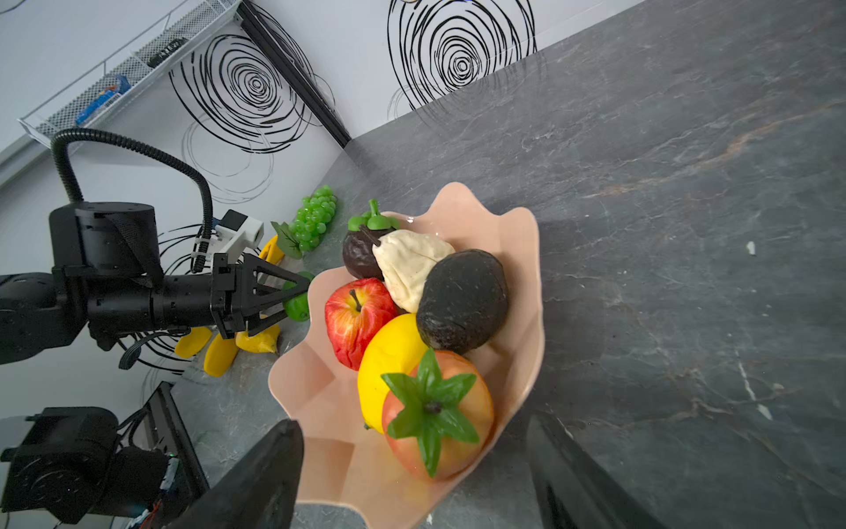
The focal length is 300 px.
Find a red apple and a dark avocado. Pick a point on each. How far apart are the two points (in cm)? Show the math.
Red apple: at (359, 305), depth ≈ 24.9 cm
Dark avocado: at (462, 311), depth ≈ 17.1 cm
Difference in the image plane ≈ 7.4 cm
Depth difference = 24.9 - 17.1 = 7.8 cm
Straight-line distance = √(difference in the image plane² + depth difference²) = √(7.4² + 7.8²) = 10.8 cm
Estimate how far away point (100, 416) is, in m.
0.33
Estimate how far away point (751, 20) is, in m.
0.27
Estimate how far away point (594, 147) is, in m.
0.29
